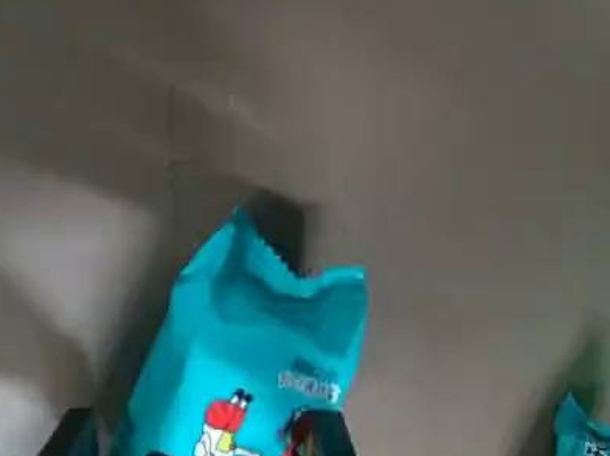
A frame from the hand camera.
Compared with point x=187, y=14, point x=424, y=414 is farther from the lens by 74 mm.
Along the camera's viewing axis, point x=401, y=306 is 215 mm out.
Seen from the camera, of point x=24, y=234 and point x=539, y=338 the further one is point x=539, y=338.
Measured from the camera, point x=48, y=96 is 142 mm away.
